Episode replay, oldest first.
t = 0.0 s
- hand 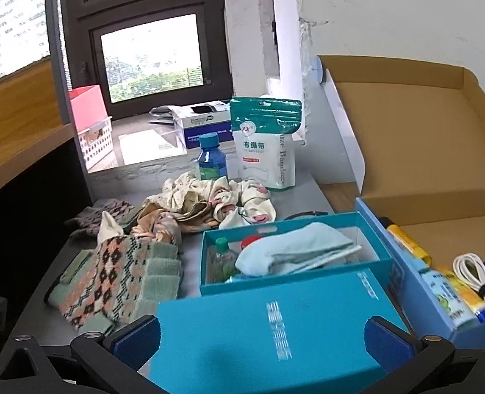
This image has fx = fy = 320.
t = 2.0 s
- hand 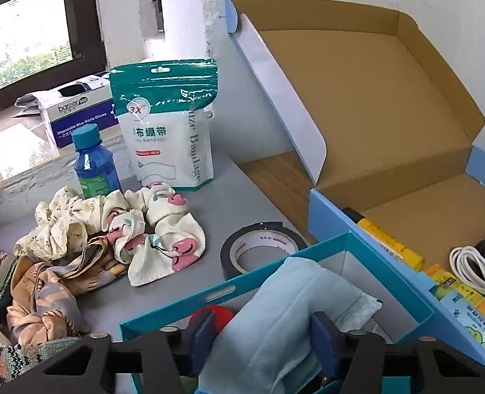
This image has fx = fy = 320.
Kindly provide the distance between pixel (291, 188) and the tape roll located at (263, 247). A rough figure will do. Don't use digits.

sixteen centimetres

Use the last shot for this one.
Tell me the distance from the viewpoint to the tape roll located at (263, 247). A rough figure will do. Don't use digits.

twenty-six centimetres

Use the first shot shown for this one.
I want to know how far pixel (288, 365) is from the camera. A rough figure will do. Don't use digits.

sixteen centimetres

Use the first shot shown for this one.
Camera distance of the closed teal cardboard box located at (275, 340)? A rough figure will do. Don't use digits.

eighteen centimetres

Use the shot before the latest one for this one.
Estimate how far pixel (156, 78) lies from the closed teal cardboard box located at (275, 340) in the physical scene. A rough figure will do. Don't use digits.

one hundred forty-two centimetres

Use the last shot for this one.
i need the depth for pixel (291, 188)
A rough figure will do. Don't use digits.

forty centimetres

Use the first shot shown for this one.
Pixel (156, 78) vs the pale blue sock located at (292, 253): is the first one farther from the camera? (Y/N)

Y

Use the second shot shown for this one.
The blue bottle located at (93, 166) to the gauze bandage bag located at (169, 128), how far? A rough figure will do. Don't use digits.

nine centimetres

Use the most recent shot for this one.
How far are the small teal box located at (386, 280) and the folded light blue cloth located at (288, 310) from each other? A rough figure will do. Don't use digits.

eight centimetres

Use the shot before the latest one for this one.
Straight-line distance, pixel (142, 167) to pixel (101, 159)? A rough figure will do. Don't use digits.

fifteen centimetres

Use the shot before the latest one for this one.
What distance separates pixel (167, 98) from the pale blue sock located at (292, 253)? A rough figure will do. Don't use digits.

one hundred thirty centimetres

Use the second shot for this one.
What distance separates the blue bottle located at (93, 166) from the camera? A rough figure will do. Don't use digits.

twenty-nine centimetres

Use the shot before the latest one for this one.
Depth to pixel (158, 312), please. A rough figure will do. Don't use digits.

twenty-one centimetres

